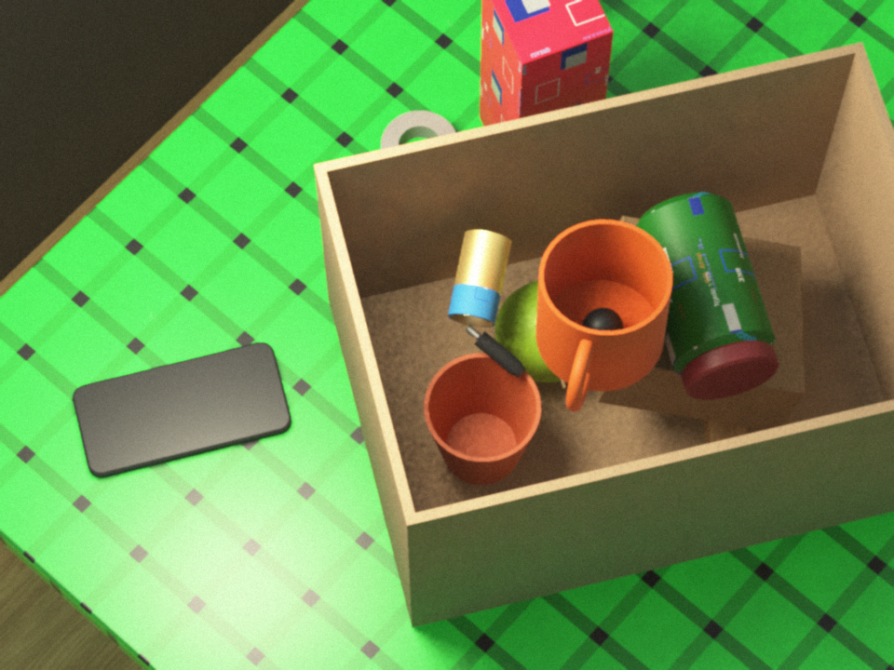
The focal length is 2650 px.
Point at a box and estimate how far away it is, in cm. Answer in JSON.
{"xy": [541, 57], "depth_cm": 180.5}
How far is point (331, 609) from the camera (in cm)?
186.2
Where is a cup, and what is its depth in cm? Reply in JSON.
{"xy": [480, 417], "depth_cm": 191.2}
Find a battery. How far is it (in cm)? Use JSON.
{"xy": [480, 278], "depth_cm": 181.6}
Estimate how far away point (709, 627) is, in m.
1.857
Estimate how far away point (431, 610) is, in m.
1.832
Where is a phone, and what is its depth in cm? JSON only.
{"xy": [182, 409], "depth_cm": 191.3}
